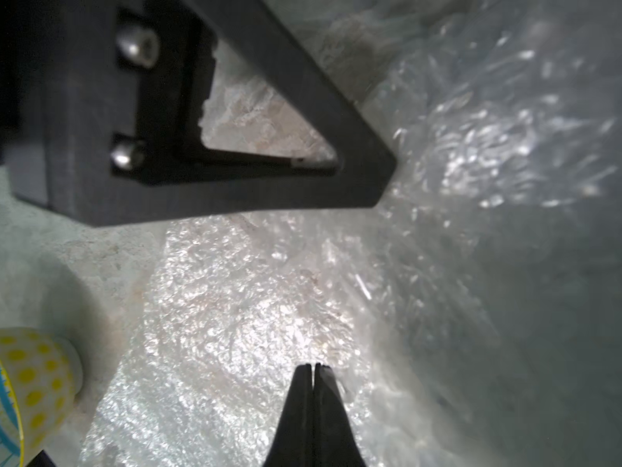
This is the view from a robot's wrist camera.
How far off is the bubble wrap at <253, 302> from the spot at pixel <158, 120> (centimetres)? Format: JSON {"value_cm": 12}
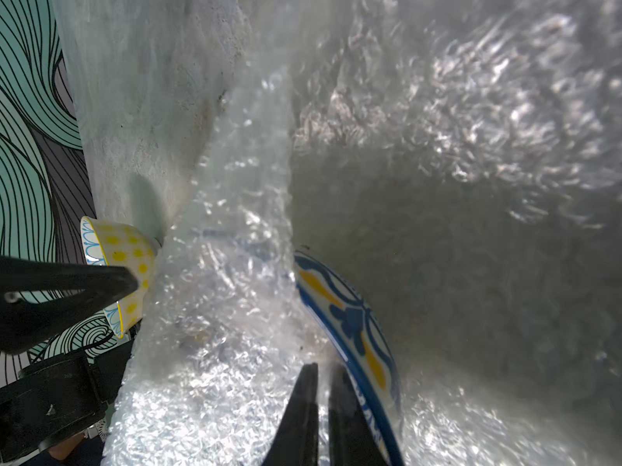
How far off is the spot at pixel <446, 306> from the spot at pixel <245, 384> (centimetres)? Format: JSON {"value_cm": 10}
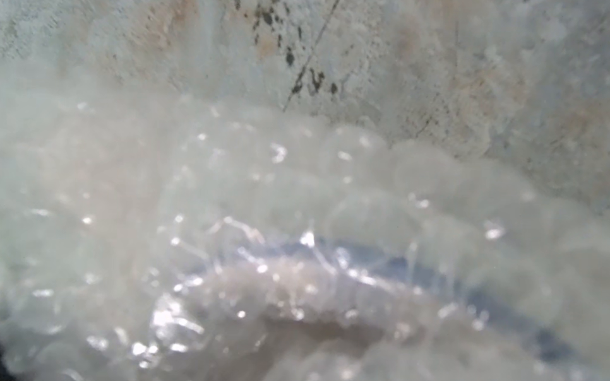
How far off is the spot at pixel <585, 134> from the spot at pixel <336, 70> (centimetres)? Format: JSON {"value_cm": 6}
